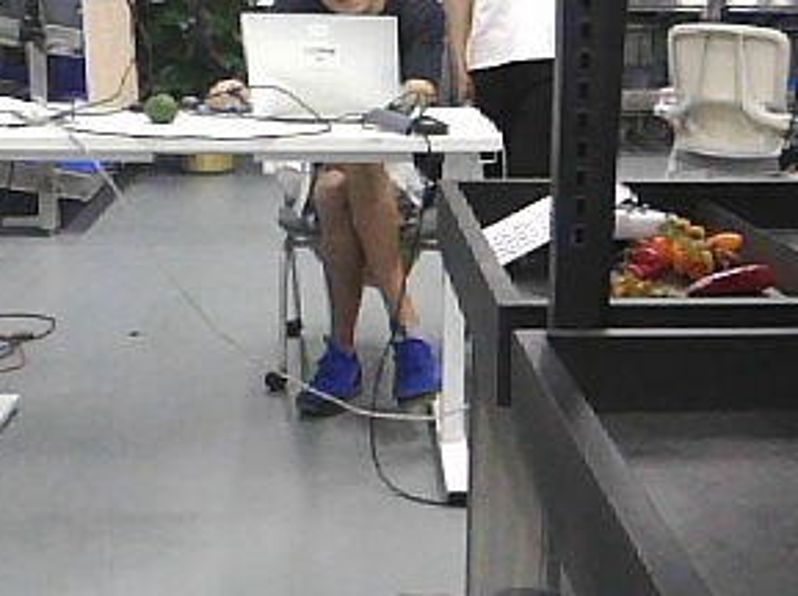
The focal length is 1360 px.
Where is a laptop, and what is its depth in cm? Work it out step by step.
Position in the image: (321, 64)
Edges: (247, 66), (399, 66)
Apparent size = 399 - 247 = 152 px
True size ~ 31.5 cm
Depth = focal length * true size / apparent size = 1360 * 31.5 / 152 = 281.8 cm
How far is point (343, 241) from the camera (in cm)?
326.0
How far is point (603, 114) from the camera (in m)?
1.168
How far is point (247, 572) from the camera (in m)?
2.473
